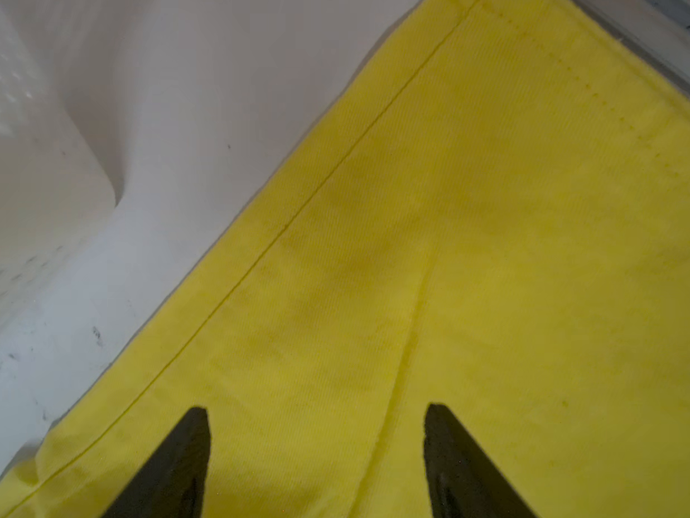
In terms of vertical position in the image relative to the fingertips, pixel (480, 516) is further down.
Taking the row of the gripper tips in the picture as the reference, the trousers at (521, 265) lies above it.
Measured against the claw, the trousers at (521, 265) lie right.
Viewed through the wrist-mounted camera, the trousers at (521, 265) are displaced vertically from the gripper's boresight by 12 mm up.
